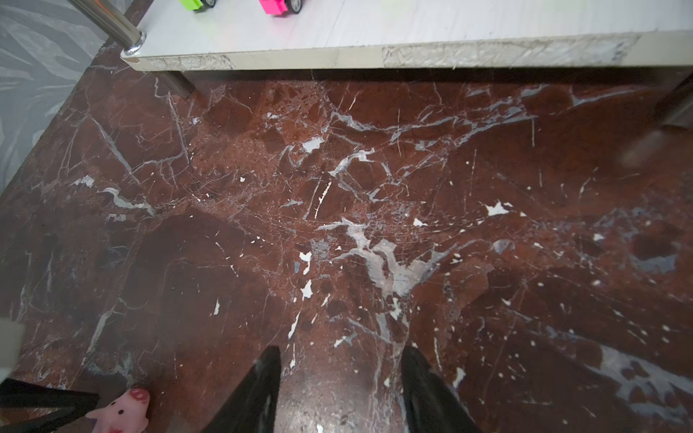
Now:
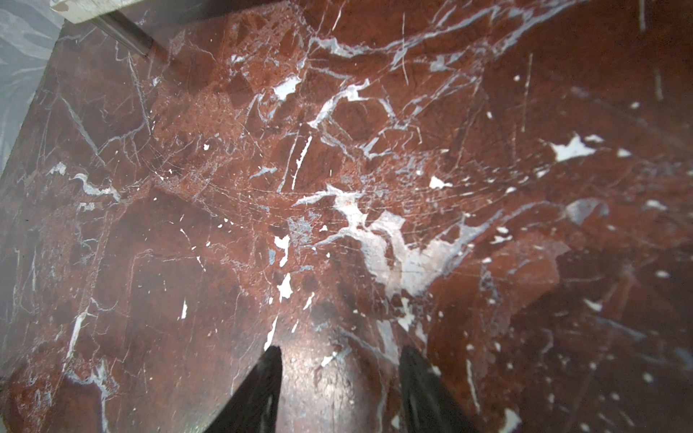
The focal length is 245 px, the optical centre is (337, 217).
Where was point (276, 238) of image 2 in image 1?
[301, 253]
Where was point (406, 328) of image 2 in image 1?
[395, 318]
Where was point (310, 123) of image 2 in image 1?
[330, 172]
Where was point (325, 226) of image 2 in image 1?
[339, 247]
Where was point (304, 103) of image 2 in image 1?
[326, 157]
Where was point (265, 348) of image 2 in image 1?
[288, 336]
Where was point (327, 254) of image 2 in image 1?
[340, 267]
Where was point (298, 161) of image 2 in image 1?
[320, 199]
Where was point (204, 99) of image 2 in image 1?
[241, 142]
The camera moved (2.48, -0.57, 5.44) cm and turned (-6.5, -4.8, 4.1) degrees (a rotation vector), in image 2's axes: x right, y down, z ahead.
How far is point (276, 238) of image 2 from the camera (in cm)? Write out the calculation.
Match in image 1: (301, 253)
Lens distortion: small
With the camera's turn undone = (301, 253) rotated by (6.5, 4.8, -4.1) degrees = (324, 226)
Parallax in x = 324 − 276 = 48 px
Pixels from centre = 324 − 337 = -13 px
Depth = (focal length × move right − pixels from centre × move ahead) ÷ parallax = (245 × 2.48 − (-13) × 5.44) ÷ 48 = (607.6 − (-70.72)) ÷ 48 = 678.32 ÷ 48 = 14.1 cm
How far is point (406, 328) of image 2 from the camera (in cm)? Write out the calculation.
Match in image 1: (395, 318)
Lens distortion: small, but non-square pixels can throw off triangulation
Depth ≈ 10.8 cm
